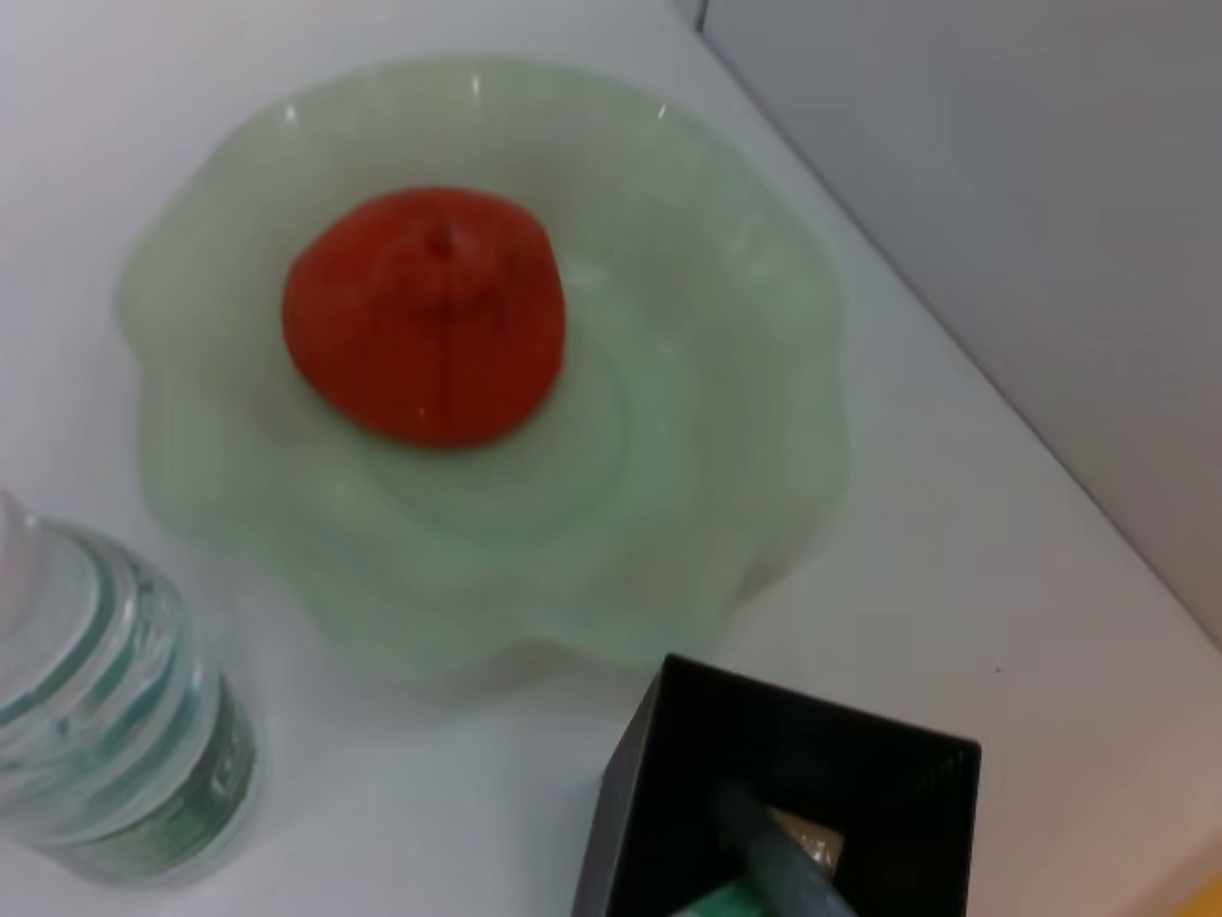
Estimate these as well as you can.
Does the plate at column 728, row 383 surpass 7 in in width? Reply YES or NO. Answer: YES.
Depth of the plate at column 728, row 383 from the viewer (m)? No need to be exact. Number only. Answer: 0.40
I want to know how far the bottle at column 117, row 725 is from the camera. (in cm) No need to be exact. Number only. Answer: 22
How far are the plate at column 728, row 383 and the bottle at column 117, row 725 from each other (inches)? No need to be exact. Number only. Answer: 9
